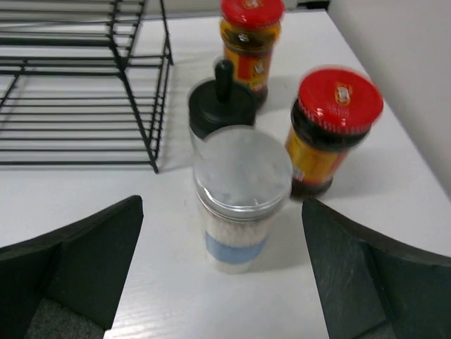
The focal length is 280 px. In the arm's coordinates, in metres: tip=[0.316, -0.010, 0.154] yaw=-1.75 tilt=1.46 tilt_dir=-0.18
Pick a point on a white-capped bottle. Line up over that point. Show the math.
White-capped bottle: pixel (242, 212)
Where the gripper would land: (220, 203)
Gap right in the image ≈ 0.012 m
Gap up in the image ≈ -0.005 m
Image right, in the arm's axes = (cos(yaw), sin(yaw)) = (cos(-1.75), sin(-1.75)) = (-0.178, -0.984)
Image up, in the arm's axes = (-sin(yaw), cos(yaw)) = (0.984, -0.178)
Move = gap right × image right + gap up × image up = 0.012 × (-0.178, -0.984) + (-0.005) × (0.984, -0.178) = (-0.007, -0.011) m
Goal = tip + move = (0.316, -0.010) + (-0.007, -0.011) = (0.309, -0.021) m
Length of the move = √((-0.007)² + (-0.011)²) = 0.013 m
Already lined up (within 0.02 m)? 0.013 < 0.02, so yes
